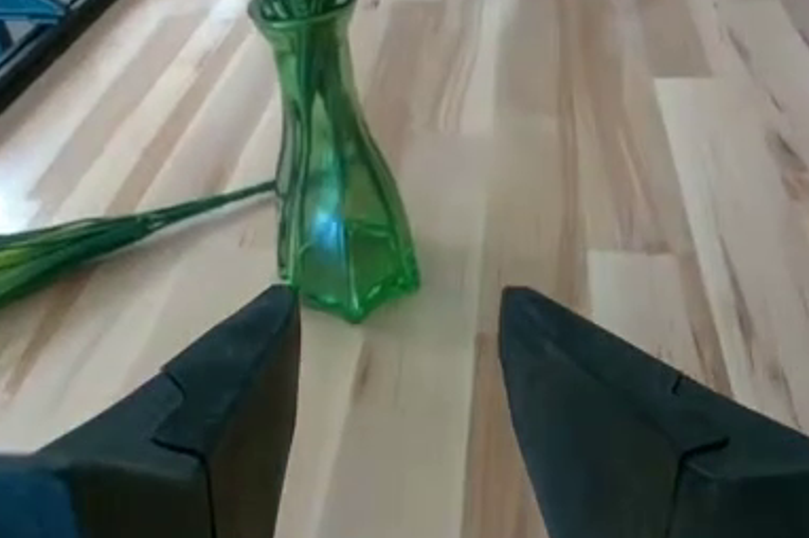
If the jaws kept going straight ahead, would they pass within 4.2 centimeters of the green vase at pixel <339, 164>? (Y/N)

Y

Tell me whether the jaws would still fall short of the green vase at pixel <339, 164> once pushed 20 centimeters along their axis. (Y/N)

N

